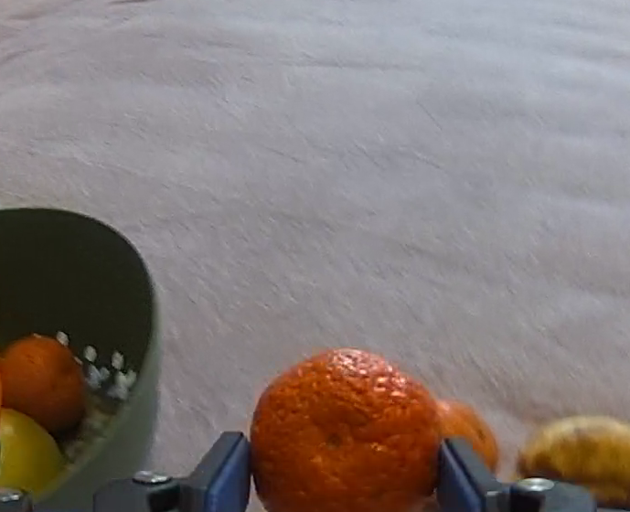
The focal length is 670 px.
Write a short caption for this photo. Gripper holding an orange citrus fruit
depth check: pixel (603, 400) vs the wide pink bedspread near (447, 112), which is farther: The wide pink bedspread near (447, 112)
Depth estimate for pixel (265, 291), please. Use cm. About 40.9 cm
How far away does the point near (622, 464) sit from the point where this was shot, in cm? About 26.5 cm
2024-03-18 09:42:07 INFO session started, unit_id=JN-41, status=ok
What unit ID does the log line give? The log line gives the unit ID JN-41.
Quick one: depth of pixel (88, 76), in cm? About 69.7 cm
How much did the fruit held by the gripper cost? The photo can't show what the fruit cost.
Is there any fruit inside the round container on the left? Yes, there is fruit inside.
